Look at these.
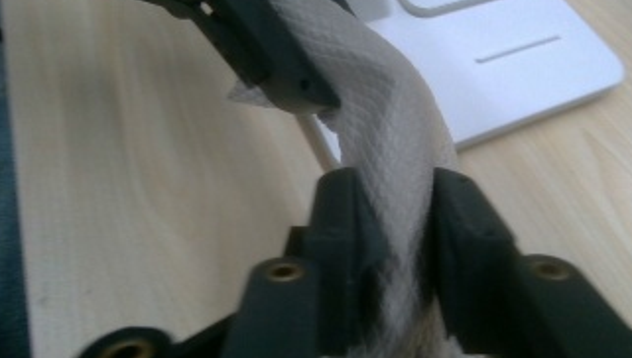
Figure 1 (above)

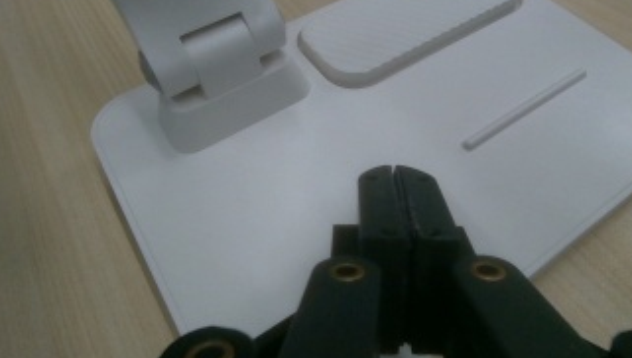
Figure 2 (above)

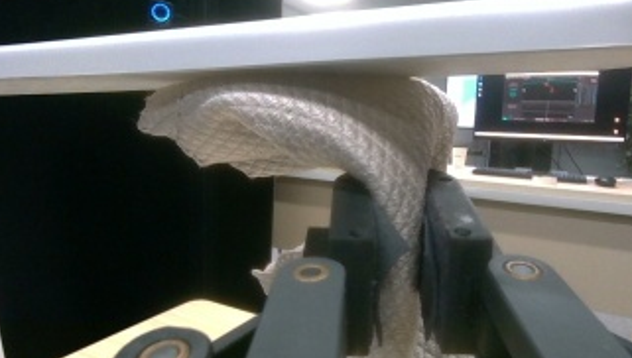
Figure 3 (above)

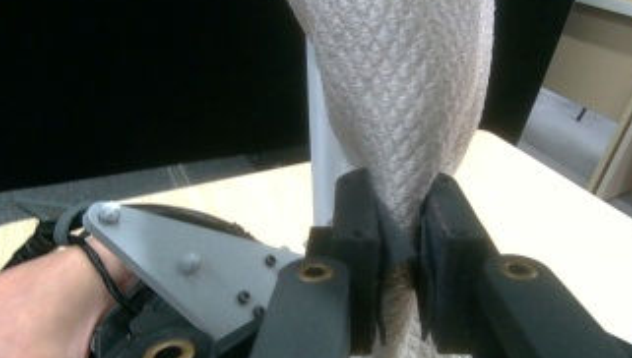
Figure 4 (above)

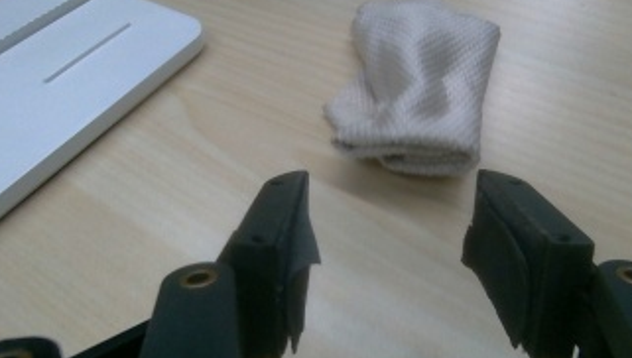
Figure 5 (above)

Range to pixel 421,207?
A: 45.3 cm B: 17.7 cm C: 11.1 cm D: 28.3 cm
B: 17.7 cm

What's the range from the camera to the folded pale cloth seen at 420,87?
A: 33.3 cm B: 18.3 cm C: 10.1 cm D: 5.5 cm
B: 18.3 cm

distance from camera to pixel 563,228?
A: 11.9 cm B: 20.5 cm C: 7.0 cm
C: 7.0 cm

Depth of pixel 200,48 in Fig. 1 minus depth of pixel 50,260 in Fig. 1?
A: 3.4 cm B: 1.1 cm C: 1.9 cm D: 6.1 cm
D: 6.1 cm

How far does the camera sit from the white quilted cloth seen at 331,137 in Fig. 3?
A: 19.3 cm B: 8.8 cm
B: 8.8 cm

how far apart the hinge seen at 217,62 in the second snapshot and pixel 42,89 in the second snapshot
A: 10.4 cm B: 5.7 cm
A: 10.4 cm

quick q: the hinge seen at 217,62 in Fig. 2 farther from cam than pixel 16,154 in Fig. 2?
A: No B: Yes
A: No

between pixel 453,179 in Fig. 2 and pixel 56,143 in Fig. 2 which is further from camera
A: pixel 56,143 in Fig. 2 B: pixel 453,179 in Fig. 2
A: pixel 56,143 in Fig. 2

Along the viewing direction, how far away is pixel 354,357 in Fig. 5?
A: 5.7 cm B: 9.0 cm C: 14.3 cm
C: 14.3 cm

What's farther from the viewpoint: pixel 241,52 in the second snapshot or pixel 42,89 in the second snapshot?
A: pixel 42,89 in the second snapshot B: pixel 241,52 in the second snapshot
A: pixel 42,89 in the second snapshot

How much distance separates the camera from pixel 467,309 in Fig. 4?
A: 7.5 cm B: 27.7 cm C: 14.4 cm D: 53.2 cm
A: 7.5 cm

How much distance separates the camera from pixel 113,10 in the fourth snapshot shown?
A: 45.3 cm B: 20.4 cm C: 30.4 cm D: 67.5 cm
D: 67.5 cm

